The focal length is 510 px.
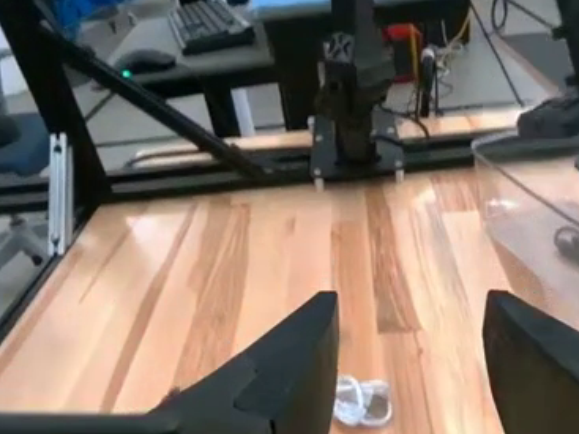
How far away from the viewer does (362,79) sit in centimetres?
59.3

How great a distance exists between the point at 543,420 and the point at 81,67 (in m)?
0.660

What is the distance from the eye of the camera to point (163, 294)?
54.6cm

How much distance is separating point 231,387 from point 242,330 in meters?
0.424

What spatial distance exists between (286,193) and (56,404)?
1.159 ft

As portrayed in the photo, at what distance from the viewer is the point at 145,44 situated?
115.7cm

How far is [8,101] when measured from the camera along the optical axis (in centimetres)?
219.2

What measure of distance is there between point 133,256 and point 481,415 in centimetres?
42.3

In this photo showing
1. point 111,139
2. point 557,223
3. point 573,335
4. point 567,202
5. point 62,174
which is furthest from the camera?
point 111,139

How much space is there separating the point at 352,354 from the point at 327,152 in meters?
0.346

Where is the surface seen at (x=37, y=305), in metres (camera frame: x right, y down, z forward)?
(-0.259, 0.092, 0.564)

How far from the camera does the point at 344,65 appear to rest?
592mm

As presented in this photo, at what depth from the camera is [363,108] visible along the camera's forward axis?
631mm

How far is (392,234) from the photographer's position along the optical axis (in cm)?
56.2

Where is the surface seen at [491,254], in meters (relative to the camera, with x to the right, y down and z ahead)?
(0.211, 0.040, 0.503)

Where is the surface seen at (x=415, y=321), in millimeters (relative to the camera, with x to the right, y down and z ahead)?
(115, 95, 447)

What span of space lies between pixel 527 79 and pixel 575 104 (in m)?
3.203

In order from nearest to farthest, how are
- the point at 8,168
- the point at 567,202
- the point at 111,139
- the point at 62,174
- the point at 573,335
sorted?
the point at 573,335
the point at 567,202
the point at 62,174
the point at 8,168
the point at 111,139

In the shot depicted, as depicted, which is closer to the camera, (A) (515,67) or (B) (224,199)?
(B) (224,199)

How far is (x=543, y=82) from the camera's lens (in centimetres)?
306.2

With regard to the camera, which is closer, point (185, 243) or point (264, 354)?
point (264, 354)

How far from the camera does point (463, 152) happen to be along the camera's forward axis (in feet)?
2.190

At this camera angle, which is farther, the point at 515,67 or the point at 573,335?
the point at 515,67
